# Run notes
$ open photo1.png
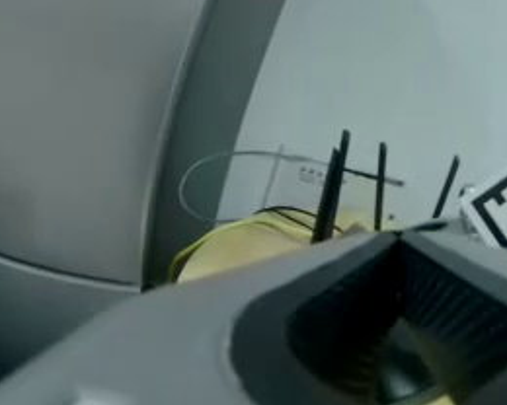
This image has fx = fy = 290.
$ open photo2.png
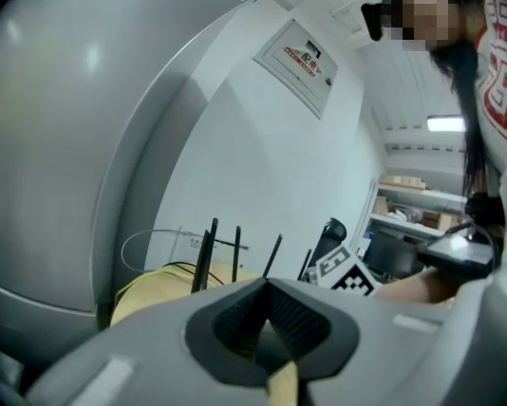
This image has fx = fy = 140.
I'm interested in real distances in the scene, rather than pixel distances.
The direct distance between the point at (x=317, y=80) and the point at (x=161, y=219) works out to 0.984 m.
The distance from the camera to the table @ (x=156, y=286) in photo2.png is 0.276 m.
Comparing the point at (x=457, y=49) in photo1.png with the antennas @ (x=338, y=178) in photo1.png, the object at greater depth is the point at (x=457, y=49) in photo1.png.
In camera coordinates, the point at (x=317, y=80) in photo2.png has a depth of 0.591 m.
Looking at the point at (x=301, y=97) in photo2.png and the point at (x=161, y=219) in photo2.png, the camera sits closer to the point at (x=161, y=219) in photo2.png.
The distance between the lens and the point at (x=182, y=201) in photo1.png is 0.872 m.
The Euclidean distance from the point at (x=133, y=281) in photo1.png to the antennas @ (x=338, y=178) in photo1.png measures 0.280 m.
